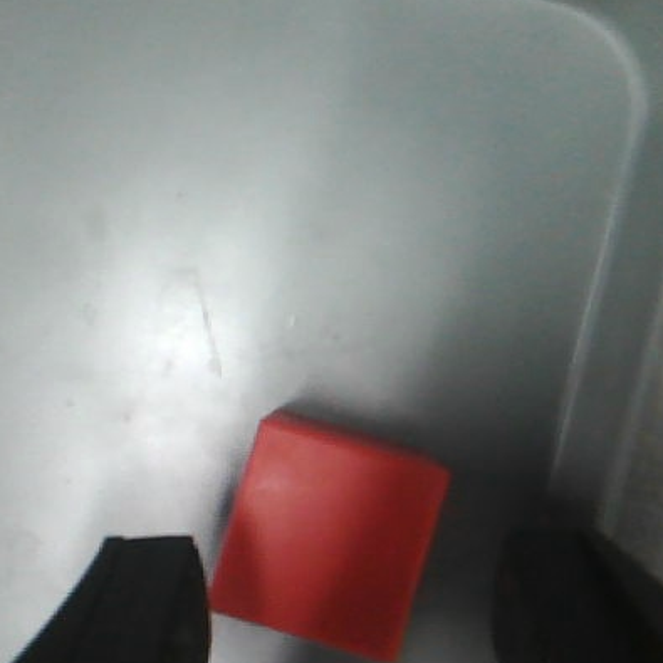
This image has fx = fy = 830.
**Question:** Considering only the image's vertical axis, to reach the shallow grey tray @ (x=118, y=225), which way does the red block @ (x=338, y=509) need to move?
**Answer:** Up.

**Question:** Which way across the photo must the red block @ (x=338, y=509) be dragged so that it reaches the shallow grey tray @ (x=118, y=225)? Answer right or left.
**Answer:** Left.

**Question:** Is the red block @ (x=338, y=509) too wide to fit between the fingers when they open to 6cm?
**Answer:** No.

